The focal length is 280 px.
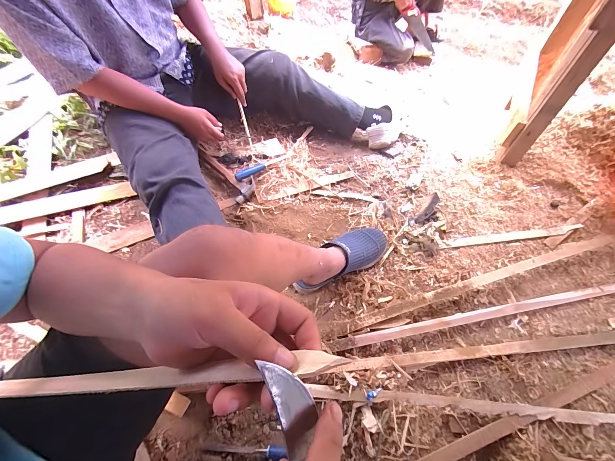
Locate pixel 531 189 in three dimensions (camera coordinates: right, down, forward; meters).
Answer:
(0.676, -0.123, 0.858)

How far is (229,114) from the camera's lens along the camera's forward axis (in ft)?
3.303

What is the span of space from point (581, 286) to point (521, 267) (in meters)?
0.155

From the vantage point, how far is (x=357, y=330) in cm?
63.0

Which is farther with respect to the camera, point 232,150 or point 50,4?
point 232,150

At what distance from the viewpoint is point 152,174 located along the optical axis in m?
0.706

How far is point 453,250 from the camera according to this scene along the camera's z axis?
76.7 centimetres

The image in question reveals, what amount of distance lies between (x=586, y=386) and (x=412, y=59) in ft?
7.362

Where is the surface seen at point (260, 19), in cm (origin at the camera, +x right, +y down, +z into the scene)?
(-25.1, -113.4, 152.4)

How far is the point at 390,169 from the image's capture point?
37.37 inches

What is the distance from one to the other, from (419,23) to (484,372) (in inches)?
100.26

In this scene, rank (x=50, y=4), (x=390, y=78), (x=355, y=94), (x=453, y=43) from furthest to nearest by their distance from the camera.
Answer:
(x=453, y=43) > (x=390, y=78) > (x=355, y=94) > (x=50, y=4)

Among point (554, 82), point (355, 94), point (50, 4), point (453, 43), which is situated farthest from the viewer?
point (453, 43)

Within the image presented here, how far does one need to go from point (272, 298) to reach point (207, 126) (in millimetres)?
843

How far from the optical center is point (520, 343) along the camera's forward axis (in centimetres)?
61.6

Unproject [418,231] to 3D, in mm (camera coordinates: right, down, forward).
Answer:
(312, 2, 795)

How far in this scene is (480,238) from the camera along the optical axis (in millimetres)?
789

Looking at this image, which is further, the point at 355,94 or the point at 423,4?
the point at 423,4

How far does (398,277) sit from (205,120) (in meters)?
0.734

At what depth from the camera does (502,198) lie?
0.866 m

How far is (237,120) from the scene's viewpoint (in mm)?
1074

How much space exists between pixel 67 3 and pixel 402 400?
118.3cm

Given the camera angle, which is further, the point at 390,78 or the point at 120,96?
the point at 390,78
